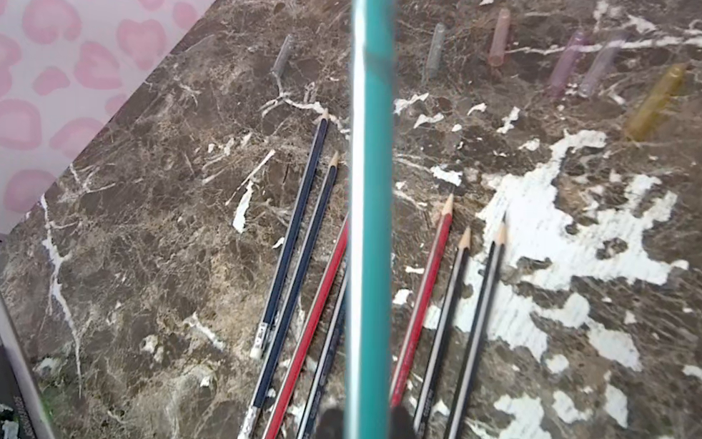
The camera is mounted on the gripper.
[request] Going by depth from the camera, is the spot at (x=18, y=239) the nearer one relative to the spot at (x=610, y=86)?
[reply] no
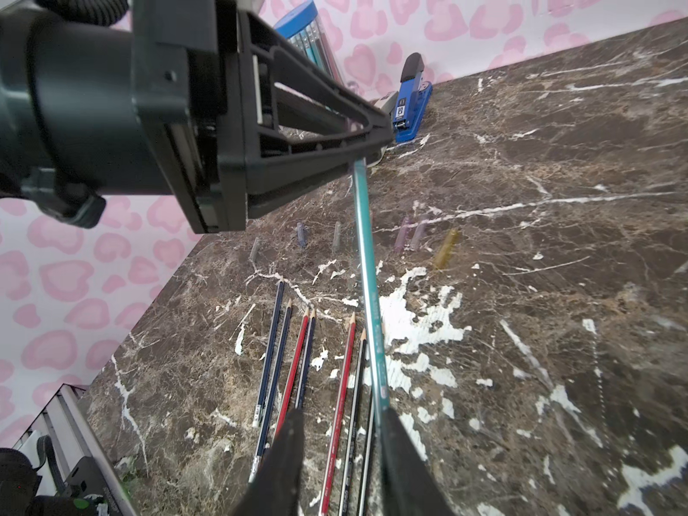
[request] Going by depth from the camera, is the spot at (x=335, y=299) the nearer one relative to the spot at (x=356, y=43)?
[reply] yes
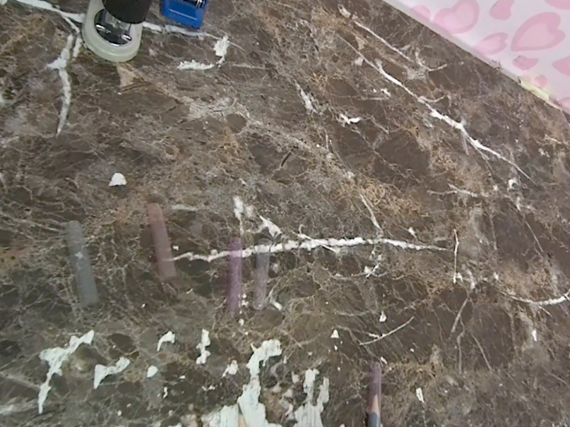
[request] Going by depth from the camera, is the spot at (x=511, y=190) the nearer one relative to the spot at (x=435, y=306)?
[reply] no
